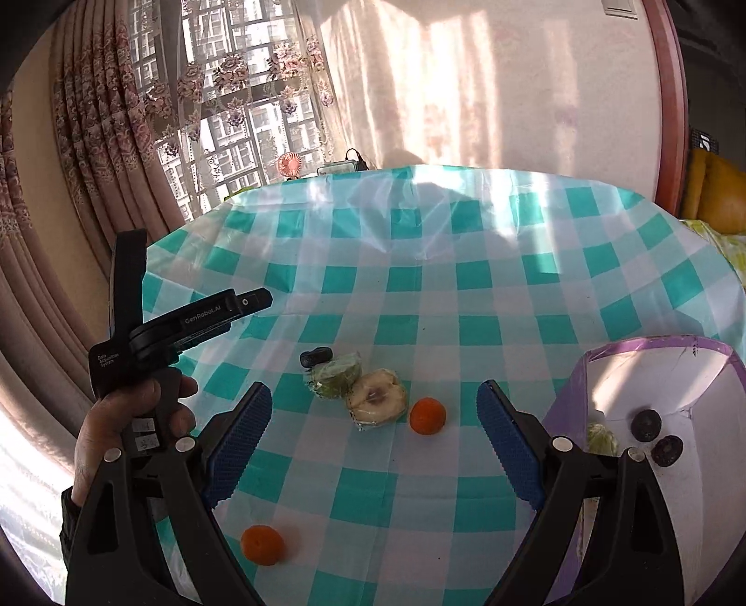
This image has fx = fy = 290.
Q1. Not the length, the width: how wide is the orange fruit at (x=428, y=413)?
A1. 34 mm.

